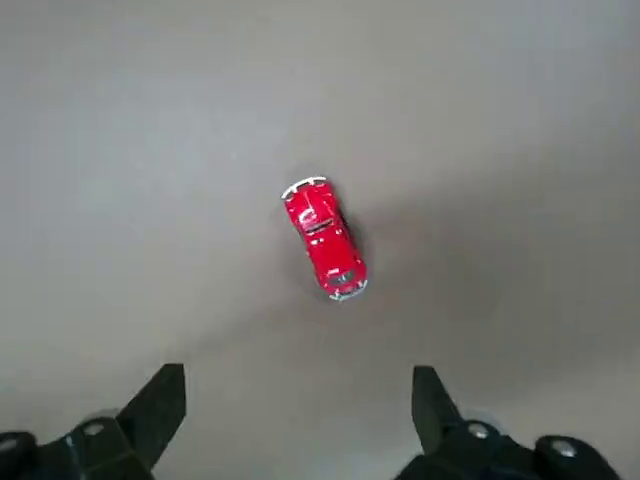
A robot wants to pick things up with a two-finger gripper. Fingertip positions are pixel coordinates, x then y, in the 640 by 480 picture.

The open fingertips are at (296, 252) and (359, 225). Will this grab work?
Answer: Yes

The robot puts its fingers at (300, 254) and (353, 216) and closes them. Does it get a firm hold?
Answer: Yes

